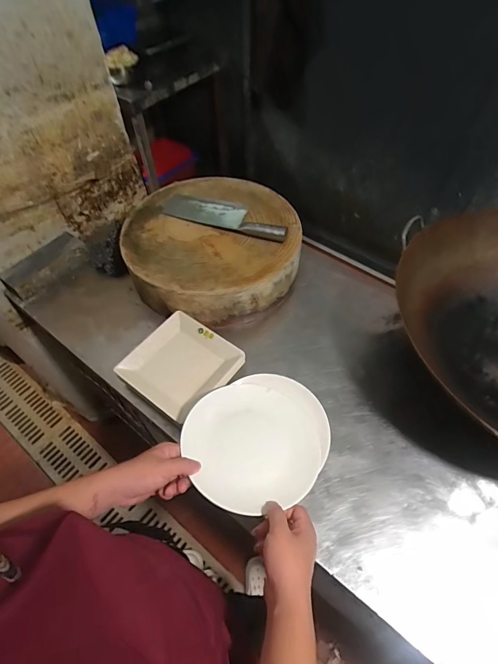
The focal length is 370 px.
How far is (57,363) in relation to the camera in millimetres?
1178

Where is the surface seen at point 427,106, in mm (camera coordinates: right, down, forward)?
(735, -924, 1503)

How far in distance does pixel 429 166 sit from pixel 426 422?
139.6cm

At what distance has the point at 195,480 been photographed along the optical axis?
0.54 m

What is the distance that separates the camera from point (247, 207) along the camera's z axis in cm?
89.2

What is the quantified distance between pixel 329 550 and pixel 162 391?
394 millimetres

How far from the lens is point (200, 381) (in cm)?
71.4

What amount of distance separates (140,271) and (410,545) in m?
0.71

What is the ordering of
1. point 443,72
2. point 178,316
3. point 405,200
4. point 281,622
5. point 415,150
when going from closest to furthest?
1. point 281,622
2. point 178,316
3. point 443,72
4. point 415,150
5. point 405,200

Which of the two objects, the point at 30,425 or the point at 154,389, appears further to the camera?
the point at 30,425

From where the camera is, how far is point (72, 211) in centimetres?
97.2

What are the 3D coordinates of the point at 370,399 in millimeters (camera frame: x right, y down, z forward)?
(242, 133, 727)

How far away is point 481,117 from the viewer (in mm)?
1391

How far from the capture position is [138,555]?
0.35m

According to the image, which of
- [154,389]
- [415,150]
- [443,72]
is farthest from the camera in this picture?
[415,150]

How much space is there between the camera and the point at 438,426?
0.67 m

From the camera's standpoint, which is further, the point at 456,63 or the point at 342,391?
the point at 456,63

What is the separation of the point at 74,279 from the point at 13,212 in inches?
7.92

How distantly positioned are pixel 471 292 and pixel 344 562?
2.049 feet

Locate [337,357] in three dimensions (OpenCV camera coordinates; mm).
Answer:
(190, 55, 787)

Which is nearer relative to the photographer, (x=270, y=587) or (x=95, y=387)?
(x=270, y=587)

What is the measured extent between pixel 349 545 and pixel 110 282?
78.2cm

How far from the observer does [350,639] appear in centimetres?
114.1
